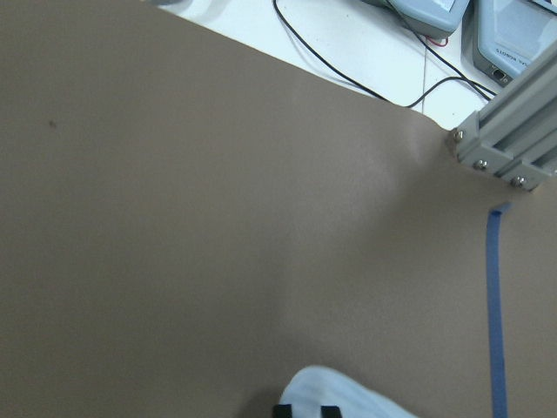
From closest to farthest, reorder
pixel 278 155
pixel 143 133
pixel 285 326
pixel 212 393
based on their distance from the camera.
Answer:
pixel 212 393
pixel 285 326
pixel 143 133
pixel 278 155

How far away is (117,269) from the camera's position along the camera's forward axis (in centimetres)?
19.4

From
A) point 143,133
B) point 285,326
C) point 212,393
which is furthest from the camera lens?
point 143,133

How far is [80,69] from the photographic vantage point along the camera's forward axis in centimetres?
23.8

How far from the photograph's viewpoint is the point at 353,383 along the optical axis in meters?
0.20

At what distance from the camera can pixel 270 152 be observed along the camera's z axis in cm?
25.4

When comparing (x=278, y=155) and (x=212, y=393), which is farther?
(x=278, y=155)

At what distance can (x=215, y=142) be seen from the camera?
245 mm

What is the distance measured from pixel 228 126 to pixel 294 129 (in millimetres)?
45

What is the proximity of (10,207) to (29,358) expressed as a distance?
72 mm

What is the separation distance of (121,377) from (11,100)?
157 mm

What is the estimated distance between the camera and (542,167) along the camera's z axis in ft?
0.93

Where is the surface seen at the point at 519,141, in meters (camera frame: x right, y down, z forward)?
(0.159, -0.046, 0.268)

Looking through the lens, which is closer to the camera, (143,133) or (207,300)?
(207,300)

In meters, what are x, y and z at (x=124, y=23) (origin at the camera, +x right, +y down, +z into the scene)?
(-0.101, -0.124, 0.265)

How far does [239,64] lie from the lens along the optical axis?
0.28 metres

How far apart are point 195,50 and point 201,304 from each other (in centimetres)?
17.2

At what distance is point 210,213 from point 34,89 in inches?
4.71

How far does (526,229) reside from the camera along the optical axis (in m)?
0.29

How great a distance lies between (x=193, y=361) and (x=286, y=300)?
0.06 meters

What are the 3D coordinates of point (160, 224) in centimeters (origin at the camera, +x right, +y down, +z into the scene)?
(-6.2, 0.7, 21.1)

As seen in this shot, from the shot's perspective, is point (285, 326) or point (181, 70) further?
point (181, 70)

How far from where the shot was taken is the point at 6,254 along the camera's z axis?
0.18 metres
